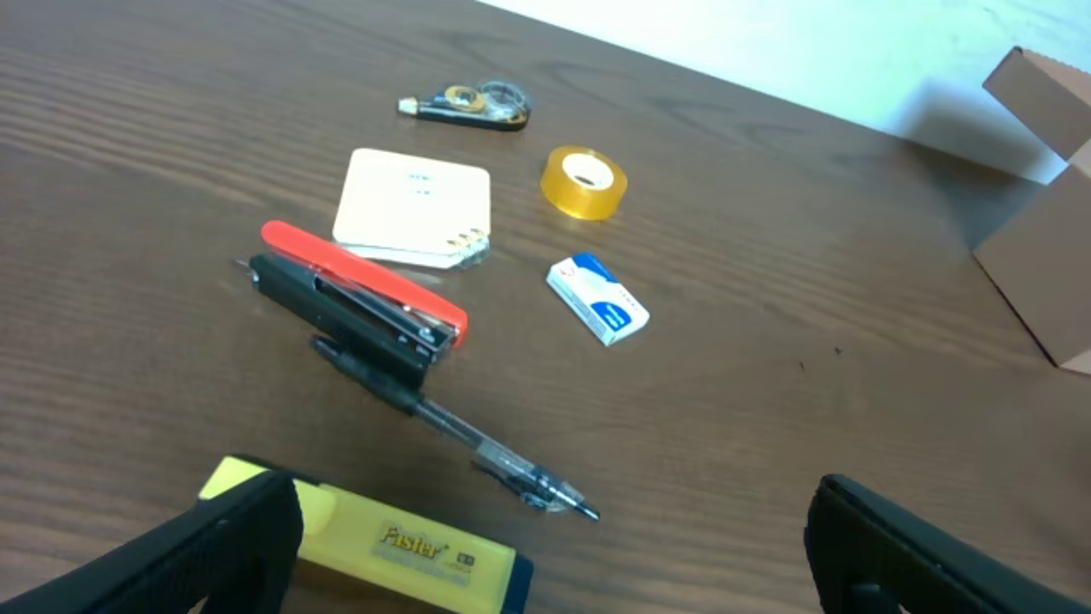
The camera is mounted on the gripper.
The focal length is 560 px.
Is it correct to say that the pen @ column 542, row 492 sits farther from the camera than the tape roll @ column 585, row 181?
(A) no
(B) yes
A

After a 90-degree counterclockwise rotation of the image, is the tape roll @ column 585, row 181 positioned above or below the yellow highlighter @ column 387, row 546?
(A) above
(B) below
A

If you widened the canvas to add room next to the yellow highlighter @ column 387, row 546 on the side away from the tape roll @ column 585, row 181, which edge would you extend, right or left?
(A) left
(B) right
A

